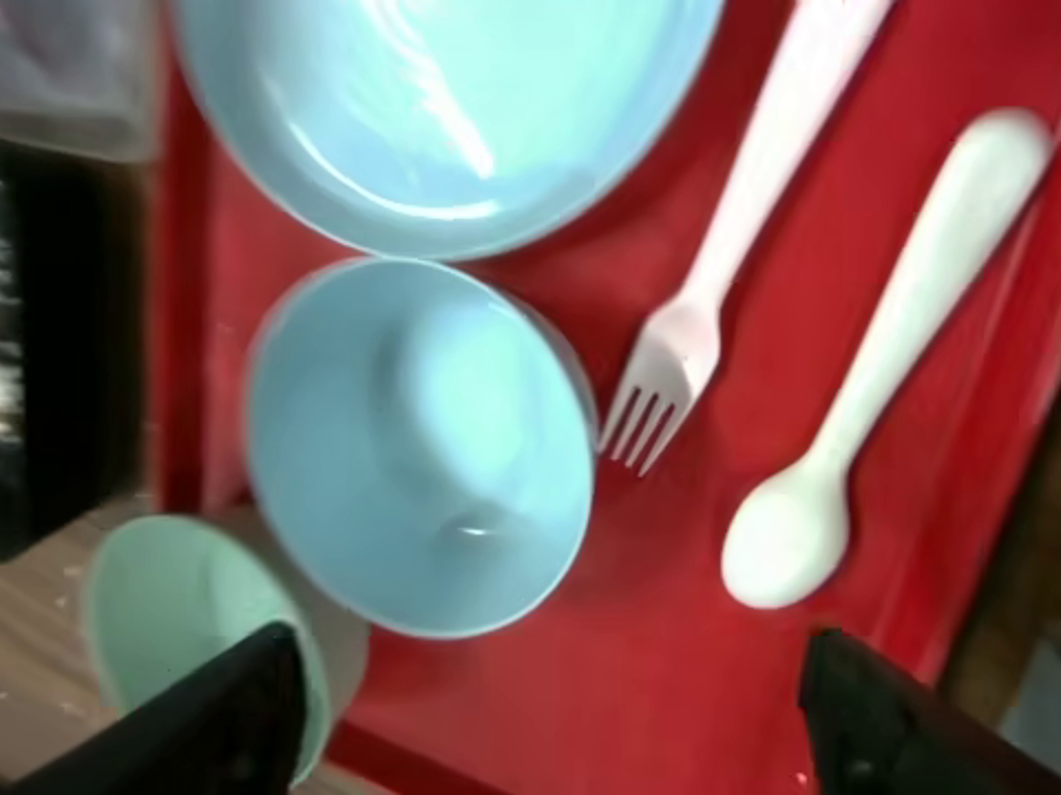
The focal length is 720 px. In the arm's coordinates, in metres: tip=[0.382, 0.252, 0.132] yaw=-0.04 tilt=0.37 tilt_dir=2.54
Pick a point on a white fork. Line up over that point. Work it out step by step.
White fork: pixel (644, 407)
Spot straight below the gripper: (694, 407)
Error right in the picture ≈ -0.015 m
Error up in the picture ≈ -0.001 m
Picture right, in the arm's axes = (cos(yaw), sin(yaw)) = (cos(-0.04), sin(-0.04)) = (0.999, -0.040)
Picture up, in the arm's axes = (-sin(yaw), cos(yaw)) = (0.040, 0.999)
Move = error right * picture right + error up * picture up = -0.015 * (0.999, -0.040) + (-0.001) * (0.040, 0.999) = (-0.015, 0.000) m
New position = tip + move = (0.382, 0.252) + (-0.015, 0.000) = (0.367, 0.252) m
Length of the move = sqrt((-0.015)^2 + 0.000^2) = 0.015 m
Already lined up (within 0.02 m)? 0.015 < 0.02, so yes
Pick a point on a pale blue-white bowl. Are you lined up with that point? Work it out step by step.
Pale blue-white bowl: pixel (434, 122)
Spot straight below the gripper: (694, 407)
Error right in the picture ≈ -0.089 m
Error up in the picture ≈ 0.089 m
Picture right, in the arm's axes = (cos(yaw), sin(yaw)) = (cos(-0.04), sin(-0.04)) = (0.999, -0.040)
Picture up, in the arm's axes = (-sin(yaw), cos(yaw)) = (0.040, 0.999)
Move = error right * picture right + error up * picture up = -0.089 * (0.999, -0.040) + 0.089 * (0.040, 0.999) = (-0.085, 0.092) m
New position = tip + move = (0.382, 0.252) + (-0.085, 0.092) = (0.297, 0.344) m
Length of the move = sqrt((-0.085)^2 + 0.092^2) = 0.125 m
Lined up (within 0.02 m)? 0.125 >= 0.02, so no
